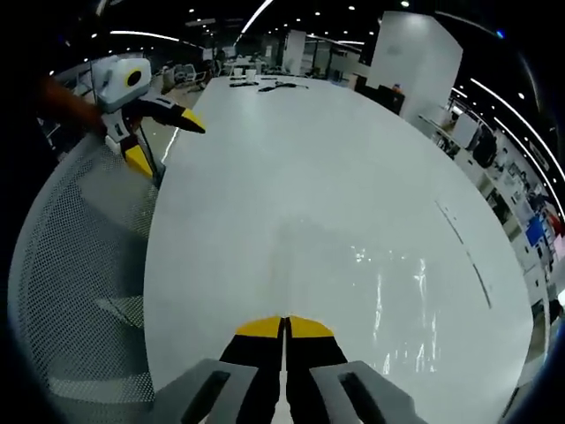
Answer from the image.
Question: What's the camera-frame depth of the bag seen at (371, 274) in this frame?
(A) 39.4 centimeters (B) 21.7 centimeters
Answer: B

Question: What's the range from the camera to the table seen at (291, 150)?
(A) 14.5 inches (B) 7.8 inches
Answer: A

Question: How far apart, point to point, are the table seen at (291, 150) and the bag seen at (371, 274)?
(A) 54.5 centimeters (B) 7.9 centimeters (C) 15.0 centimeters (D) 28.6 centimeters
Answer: D

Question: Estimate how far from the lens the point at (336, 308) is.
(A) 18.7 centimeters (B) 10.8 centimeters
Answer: A

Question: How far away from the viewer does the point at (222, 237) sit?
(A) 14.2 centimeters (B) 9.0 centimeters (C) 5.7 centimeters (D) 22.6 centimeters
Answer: D

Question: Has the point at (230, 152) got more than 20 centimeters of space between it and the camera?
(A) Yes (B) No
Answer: A

